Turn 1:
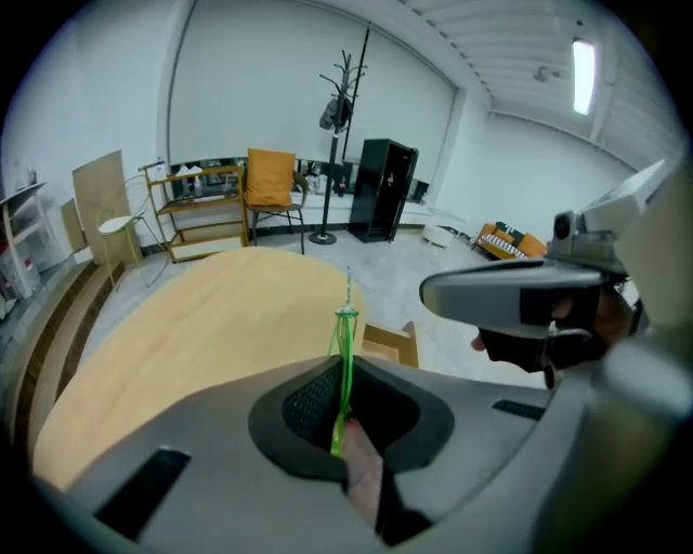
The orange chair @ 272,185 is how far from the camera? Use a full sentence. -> From where the picture was taken, the orange chair @ 272,185 is about 113.7 centimetres away.
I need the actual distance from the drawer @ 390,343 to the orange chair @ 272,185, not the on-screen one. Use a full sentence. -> Taking depth into account, the drawer @ 390,343 and the orange chair @ 272,185 are 134.3 centimetres apart.
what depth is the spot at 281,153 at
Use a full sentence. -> From the viewpoint of this photo, the spot at 281,153 is 113.7 centimetres away.
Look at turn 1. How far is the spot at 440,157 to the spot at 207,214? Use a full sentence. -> The straight-line distance between the spot at 440,157 and the spot at 207,214 is 333.5 centimetres.
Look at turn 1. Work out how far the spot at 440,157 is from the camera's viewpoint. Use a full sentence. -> In camera coordinates, the spot at 440,157 has a depth of 216.9 centimetres.
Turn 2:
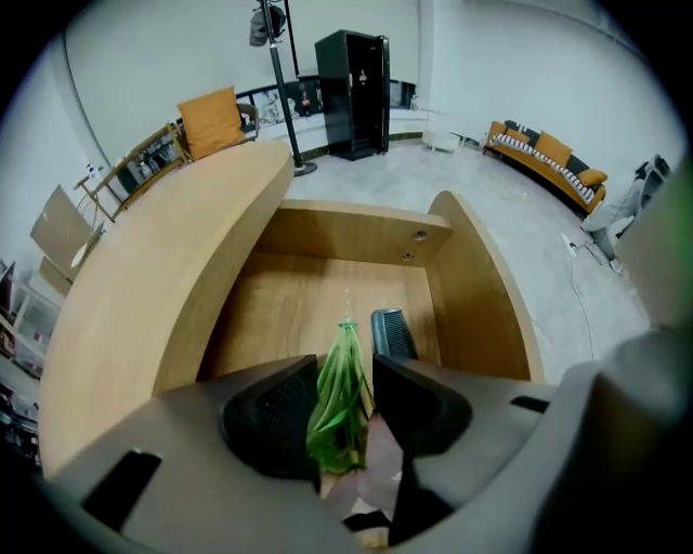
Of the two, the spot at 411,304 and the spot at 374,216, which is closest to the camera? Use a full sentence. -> Between the spot at 411,304 and the spot at 374,216, the one more in the foreground is the spot at 374,216.
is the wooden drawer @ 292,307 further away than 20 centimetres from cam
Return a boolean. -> False
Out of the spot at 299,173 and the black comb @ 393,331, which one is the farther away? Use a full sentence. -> For the spot at 299,173 versus the black comb @ 393,331, the deeper object is the spot at 299,173.
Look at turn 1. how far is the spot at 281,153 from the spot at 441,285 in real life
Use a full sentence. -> distance from the spot at 441,285 to the spot at 281,153 is roughly 158.5 centimetres
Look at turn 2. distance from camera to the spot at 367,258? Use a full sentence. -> The camera is separated from the spot at 367,258 by 17.4 centimetres.
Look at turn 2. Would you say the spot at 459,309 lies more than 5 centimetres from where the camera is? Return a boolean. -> True
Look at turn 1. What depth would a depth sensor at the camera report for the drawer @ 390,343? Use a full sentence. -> The drawer @ 390,343 has a depth from the camera of 41.3 centimetres.
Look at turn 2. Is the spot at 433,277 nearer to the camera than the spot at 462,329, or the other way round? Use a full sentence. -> Comparing how far the spot at 462,329 and the spot at 433,277 are from the camera, the nearer is the spot at 462,329.
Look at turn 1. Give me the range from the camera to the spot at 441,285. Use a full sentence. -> Looking through the camera, the spot at 441,285 is about 9.5 centimetres away.
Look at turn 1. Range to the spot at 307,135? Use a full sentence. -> The photo places the spot at 307,135 at a depth of 131.4 centimetres.
